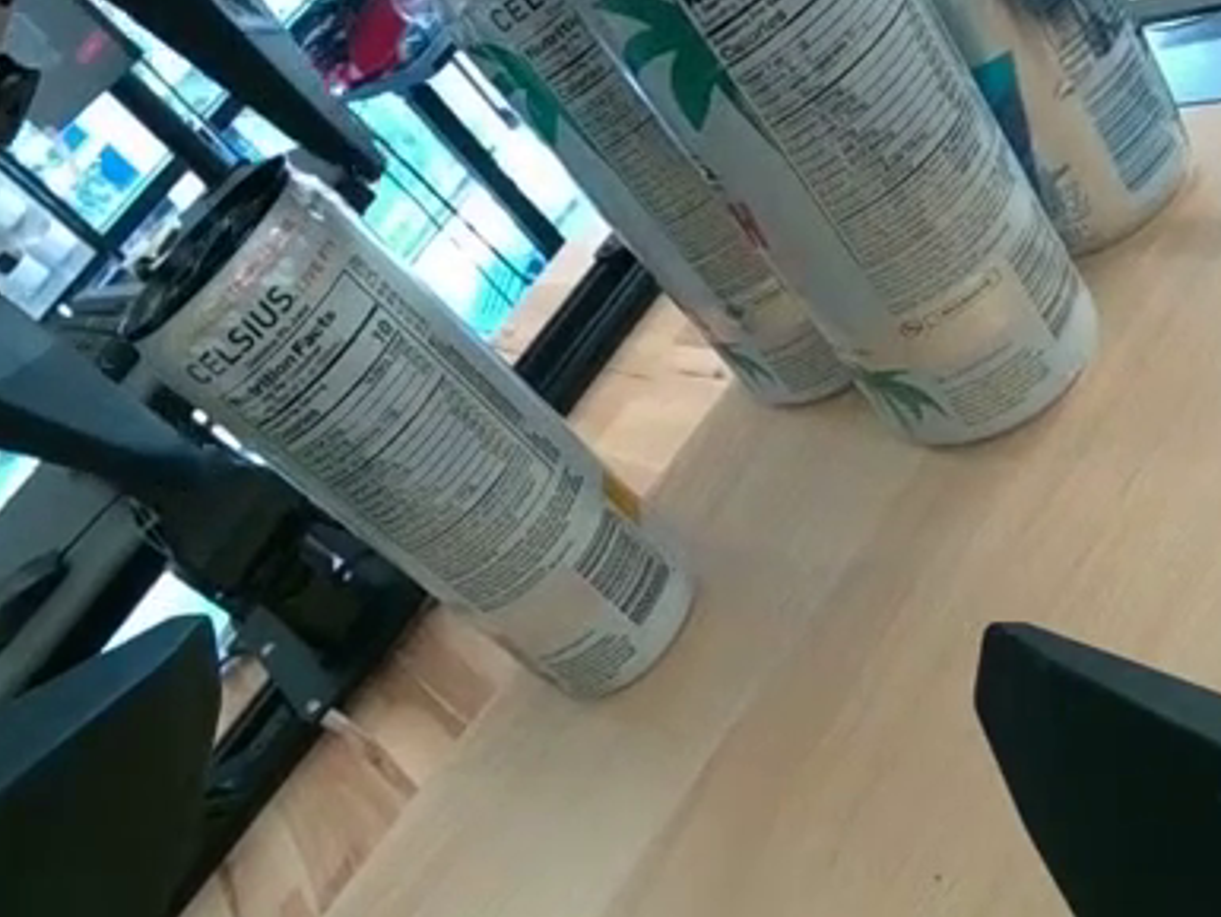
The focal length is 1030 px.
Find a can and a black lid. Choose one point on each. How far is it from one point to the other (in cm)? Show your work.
Can: pixel (287, 325), depth ≈ 21.2 cm
Black lid: pixel (229, 214), depth ≈ 22.3 cm
Gap across the image ≈ 3.0 cm
Depth gap = 22.3 - 21.2 = 1.1 cm
Straight-line distance = √(gap across the image² + depth gap²) = √(3.0² + 1.1²) = 3.2 cm
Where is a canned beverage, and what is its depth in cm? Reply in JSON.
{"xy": [518, 26], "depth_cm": 23.6}
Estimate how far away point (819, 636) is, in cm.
25.2
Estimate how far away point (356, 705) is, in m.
0.652
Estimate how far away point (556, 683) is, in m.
0.295
